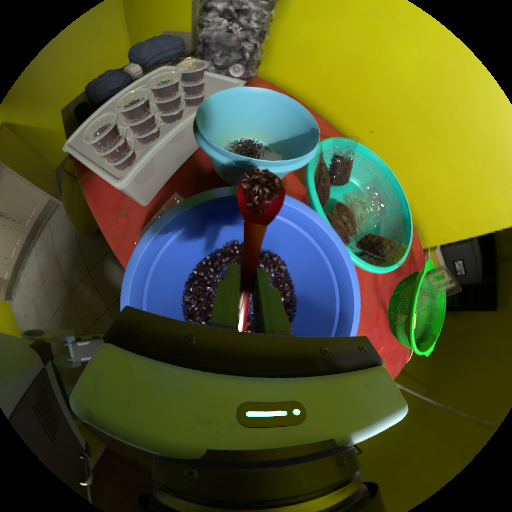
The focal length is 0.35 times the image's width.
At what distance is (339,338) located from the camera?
68 millimetres

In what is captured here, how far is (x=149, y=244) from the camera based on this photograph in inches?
7.04

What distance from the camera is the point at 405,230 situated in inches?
12.38

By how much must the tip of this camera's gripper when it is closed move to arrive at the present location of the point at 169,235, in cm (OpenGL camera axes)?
(-9.8, 4.3, -5.1)

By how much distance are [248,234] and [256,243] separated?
1.0 cm

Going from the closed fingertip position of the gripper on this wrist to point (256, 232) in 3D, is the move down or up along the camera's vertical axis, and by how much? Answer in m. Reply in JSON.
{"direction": "up", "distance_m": 0.037}

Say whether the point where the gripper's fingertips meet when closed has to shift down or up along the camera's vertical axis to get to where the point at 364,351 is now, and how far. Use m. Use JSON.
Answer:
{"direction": "down", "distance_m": 0.025}

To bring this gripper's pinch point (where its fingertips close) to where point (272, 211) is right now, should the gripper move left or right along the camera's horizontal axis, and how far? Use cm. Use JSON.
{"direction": "right", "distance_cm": 2.4}

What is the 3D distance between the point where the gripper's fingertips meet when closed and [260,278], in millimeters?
22

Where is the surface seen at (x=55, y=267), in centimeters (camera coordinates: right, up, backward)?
(-158.3, -9.1, -76.7)

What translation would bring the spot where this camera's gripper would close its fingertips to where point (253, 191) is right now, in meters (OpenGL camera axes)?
(0.006, 0.078, -0.010)

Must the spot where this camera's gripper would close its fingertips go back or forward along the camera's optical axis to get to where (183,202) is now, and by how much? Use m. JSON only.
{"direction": "forward", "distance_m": 0.039}

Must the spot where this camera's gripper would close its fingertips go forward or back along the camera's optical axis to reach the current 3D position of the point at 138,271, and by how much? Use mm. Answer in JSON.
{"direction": "forward", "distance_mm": 25}

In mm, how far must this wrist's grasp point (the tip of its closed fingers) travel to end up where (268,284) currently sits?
30

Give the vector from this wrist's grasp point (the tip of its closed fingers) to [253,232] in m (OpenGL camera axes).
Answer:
(0.007, 0.037, 0.003)

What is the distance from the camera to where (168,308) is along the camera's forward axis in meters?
0.24

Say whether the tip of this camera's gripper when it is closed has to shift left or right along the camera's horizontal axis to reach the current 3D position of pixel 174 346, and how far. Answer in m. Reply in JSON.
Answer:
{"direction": "left", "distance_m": 0.017}

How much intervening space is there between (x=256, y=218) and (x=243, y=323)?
9.5cm

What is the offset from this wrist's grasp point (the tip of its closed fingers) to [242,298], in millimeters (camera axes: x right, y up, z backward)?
(-2, -17, 8)
